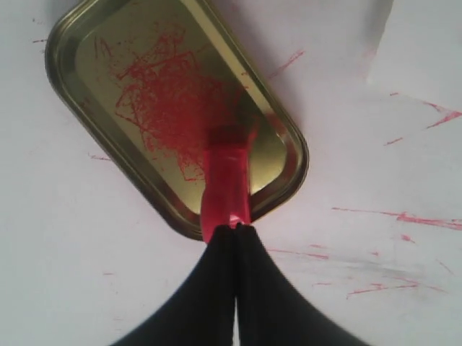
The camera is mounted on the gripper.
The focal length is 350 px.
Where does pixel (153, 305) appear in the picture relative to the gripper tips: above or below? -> below
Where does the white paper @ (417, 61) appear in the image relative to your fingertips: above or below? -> above
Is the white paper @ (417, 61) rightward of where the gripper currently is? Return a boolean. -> true
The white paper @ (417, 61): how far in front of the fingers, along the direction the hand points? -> 0.076 m
